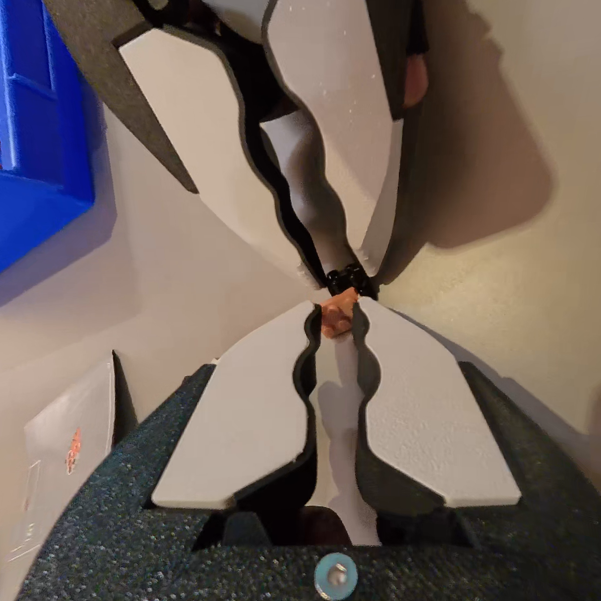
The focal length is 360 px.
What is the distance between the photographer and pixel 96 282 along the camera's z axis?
0.270 metres

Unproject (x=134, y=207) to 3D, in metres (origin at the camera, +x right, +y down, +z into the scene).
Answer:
(-0.104, -0.058, 0.253)

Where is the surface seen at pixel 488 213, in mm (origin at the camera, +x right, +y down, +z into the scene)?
(71, -32, 130)

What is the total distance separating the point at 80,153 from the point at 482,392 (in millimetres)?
304

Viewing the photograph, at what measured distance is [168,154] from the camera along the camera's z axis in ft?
0.404

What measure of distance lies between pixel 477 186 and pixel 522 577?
12.6 centimetres

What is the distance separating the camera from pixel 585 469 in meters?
0.103

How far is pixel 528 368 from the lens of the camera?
116 mm

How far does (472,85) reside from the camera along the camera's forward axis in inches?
5.48

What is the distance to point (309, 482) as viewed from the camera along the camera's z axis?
7.3 centimetres

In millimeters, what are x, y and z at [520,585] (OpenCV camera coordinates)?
(30, 39, 42)

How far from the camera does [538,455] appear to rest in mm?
63

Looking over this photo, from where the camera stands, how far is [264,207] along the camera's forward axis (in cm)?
12.6

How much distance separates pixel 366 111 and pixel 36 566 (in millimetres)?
120

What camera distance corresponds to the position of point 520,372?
11.7cm

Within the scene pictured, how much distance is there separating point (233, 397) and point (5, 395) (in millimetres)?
343
